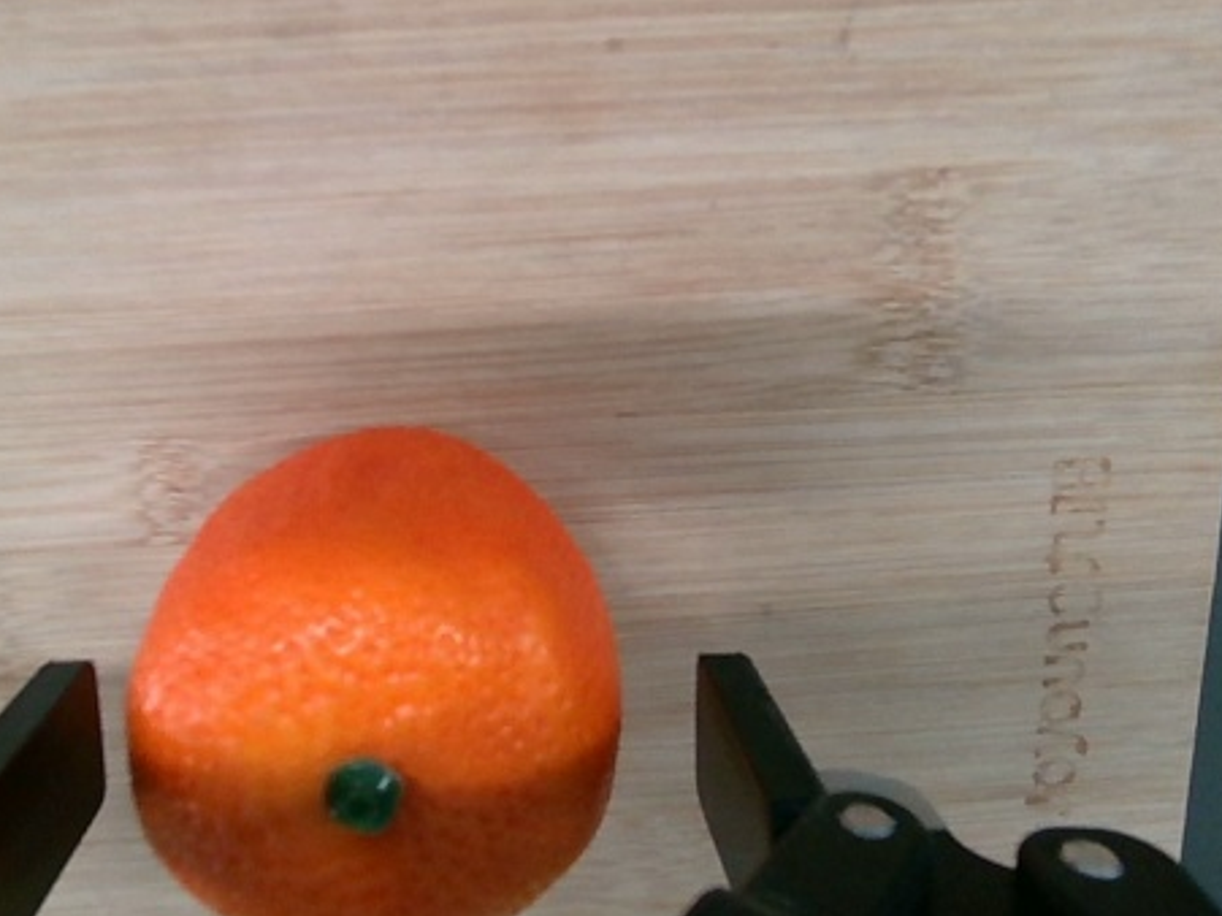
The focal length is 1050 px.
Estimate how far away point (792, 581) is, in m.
0.179
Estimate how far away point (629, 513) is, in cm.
17.5
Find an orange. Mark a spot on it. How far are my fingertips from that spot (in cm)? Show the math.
Where the fingertips would meet: pixel (402, 728), depth ≈ 16.4 cm
Orange: pixel (375, 695), depth ≈ 12.0 cm
Ahead = object depth − fingertip depth = 12.0 − 16.4 = -4.4 cm
Right of the fingertips ≈ 0.0 cm
Down from the fingertips ≈ -2.0 cm
Total distance = √(ahead² + right² + down²) = √((-4.4)² + 0.0² + (-2.0)²) = 4.8 cm
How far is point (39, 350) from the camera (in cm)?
16.8
